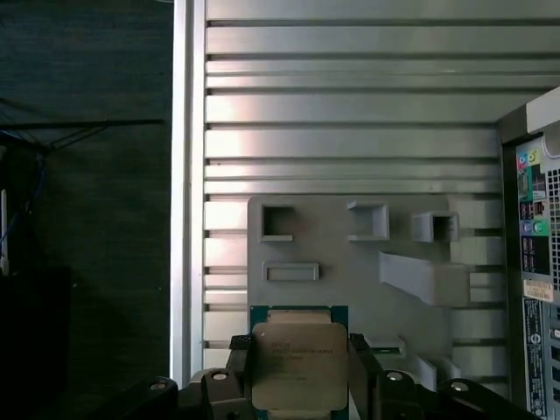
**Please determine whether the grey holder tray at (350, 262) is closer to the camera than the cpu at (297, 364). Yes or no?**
no

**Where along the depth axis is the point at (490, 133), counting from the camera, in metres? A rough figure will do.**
about 0.38 metres

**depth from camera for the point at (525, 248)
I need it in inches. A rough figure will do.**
about 14 inches

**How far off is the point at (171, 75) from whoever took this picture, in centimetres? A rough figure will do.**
about 126 centimetres

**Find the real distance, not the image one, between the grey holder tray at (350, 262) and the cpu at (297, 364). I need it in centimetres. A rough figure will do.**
about 23 centimetres

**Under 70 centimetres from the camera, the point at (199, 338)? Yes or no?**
yes

